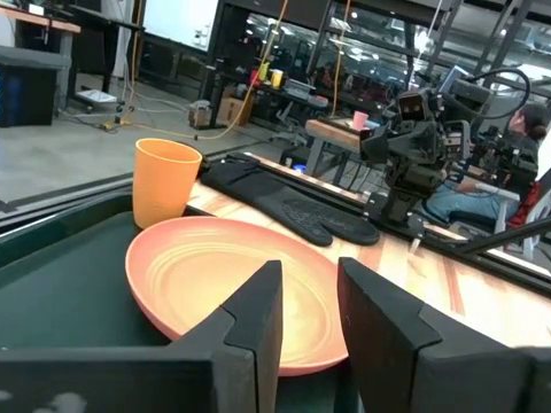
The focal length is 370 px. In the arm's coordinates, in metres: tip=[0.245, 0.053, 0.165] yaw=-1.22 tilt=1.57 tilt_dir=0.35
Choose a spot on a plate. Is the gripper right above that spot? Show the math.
Plate: pixel (195, 256)
Going straight down, the gripper lands: below the picture
Gap right in the picture ≈ -0.054 m
Gap up in the picture ≈ 0.286 m
Picture right, in the arm's axes = (cos(yaw), sin(yaw)) = (cos(-1.22), sin(-1.22)) = (0.344, -0.939)
Picture up, in the arm's axes = (-sin(yaw), cos(yaw)) = (0.939, 0.344)
Move = gap right × picture right + gap up × picture up = -0.054 × (0.344, -0.939) + 0.286 × (0.939, 0.344) = (0.250, 0.149) m
New position = tip + move = (0.245, 0.053) + (0.250, 0.149) = (0.495, 0.202) m
Distance to move = √(0.250² + 0.149²) = 0.291 m
Lined up (within 0.02 m)? 0.291 ≥ 0.02, so no
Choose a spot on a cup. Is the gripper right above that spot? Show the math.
Cup: pixel (168, 161)
Going straight down, the gripper lands: below the picture
Gap right in the picture ≈ -0.117 m
Gap up in the picture ≈ 0.330 m
Picture right, in the arm's axes = (cos(yaw), sin(yaw)) = (cos(-1.22), sin(-1.22)) = (0.344, -0.939)
Picture up, in the arm's axes = (-sin(yaw), cos(yaw)) = (0.939, 0.344)
Move = gap right × picture right + gap up × picture up = -0.117 × (0.344, -0.939) + 0.330 × (0.939, 0.344) = (0.270, 0.223) m
New position = tip + move = (0.245, 0.053) + (0.270, 0.223) = (0.515, 0.276) m
Distance to move = √(0.270² + 0.223²) = 0.350 m
Lined up (within 0.02 m)? 0.350 ≥ 0.02, so no
